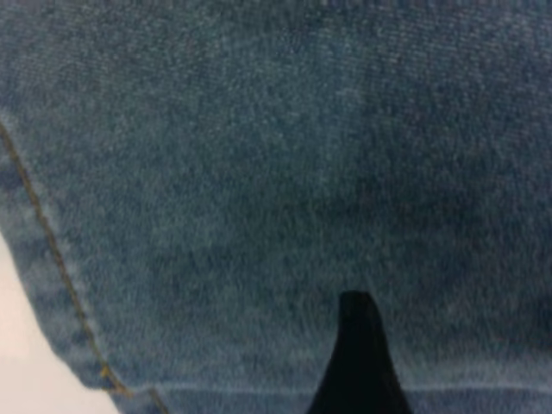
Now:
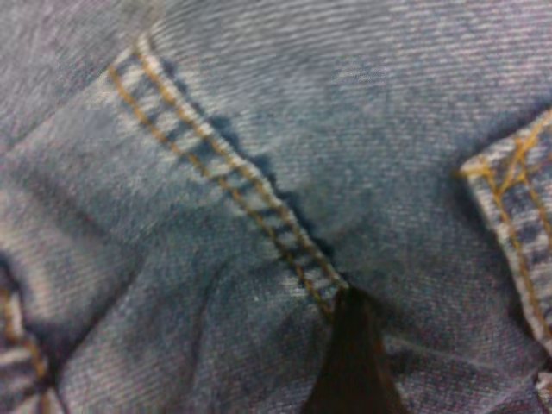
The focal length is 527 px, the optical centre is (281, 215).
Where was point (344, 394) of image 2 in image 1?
on the gripper
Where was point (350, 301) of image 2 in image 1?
on the gripper
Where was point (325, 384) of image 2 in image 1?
on the gripper
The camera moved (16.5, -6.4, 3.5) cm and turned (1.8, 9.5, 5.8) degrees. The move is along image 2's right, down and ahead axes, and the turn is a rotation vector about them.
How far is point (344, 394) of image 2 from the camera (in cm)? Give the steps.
In image 1: it moves with the camera, so can't triangulate
Depth ≈ 8.3 cm
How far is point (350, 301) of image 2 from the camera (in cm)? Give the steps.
In image 1: it moves with the camera, so can't triangulate
Depth ≈ 11.7 cm
